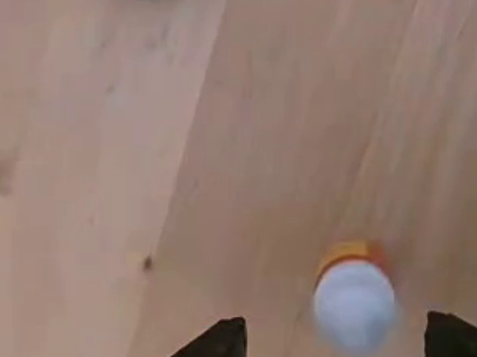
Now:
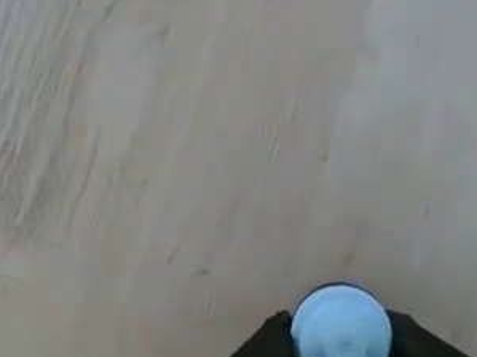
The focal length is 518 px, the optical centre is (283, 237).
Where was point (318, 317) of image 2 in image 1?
moved
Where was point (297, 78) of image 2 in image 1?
out of view
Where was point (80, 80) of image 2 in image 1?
out of view
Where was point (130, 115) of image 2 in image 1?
out of view
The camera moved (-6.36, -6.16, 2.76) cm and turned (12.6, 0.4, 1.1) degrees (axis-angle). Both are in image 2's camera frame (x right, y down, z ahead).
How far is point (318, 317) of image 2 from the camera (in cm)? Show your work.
Same point in image 1: it moved, so can't triangulate
Estimated depth ≈ 8.8 cm
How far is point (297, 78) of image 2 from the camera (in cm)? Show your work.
Same point in image 1: out of view, so can't triangulate
Estimated depth ≈ 12.3 cm
